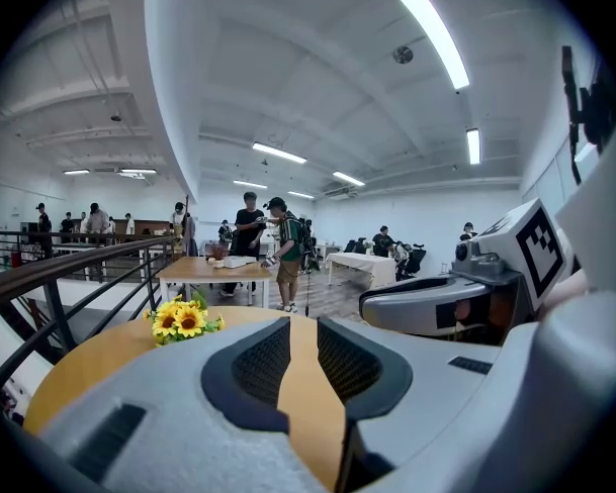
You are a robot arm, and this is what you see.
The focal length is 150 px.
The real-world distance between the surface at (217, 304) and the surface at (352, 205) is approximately 5.7 metres.
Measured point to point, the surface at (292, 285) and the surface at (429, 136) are 4.6 metres apart.
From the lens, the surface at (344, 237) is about 6.1 metres away.
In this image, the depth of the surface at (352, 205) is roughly 6.0 metres.
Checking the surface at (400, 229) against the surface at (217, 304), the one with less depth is the surface at (217, 304).
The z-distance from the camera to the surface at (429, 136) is 2.7 metres.
